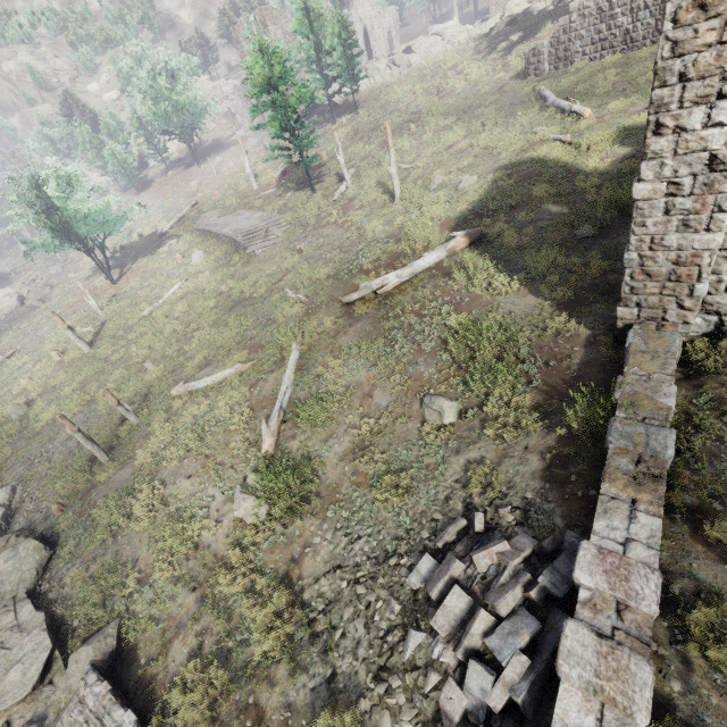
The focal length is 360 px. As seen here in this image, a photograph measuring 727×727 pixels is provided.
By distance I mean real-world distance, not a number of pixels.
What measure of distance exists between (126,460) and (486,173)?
1924 centimetres

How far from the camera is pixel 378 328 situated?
40.4 feet

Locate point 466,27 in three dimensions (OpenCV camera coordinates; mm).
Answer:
(13062, -42651, 46188)

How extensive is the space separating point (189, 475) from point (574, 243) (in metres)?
13.7

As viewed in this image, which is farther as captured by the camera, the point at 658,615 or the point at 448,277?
the point at 448,277

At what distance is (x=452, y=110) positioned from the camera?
2583 centimetres

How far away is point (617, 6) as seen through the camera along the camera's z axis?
18.9 meters

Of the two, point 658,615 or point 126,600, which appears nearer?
point 658,615

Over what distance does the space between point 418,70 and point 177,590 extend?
45761mm

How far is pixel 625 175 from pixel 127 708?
1978 centimetres

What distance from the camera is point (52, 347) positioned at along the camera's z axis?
86.0ft

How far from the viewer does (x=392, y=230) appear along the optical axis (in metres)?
16.6

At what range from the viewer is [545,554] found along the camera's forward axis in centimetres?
578

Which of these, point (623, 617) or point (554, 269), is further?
point (554, 269)

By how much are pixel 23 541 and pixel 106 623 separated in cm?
439

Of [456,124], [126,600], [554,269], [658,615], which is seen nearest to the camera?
[658,615]

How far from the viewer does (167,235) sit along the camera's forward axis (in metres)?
37.3

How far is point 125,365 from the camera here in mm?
19703

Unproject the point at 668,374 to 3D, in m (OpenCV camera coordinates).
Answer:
(5.63, 0.20, 6.71)

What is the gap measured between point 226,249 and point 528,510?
2781 cm

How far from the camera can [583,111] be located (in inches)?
670

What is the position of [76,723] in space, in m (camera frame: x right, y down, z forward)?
(-5.38, 6.74, 6.82)

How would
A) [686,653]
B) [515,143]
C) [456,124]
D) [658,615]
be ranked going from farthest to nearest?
[456,124] > [515,143] > [658,615] > [686,653]
